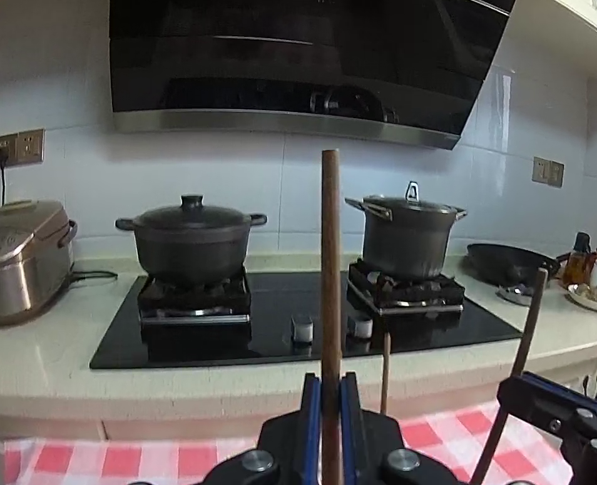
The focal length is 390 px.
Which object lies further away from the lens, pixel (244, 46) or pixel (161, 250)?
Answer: pixel (244, 46)
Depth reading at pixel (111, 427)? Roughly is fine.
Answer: roughly 473 mm
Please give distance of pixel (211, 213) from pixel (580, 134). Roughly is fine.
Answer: roughly 1430 mm
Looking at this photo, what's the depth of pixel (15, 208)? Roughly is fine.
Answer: roughly 690 mm
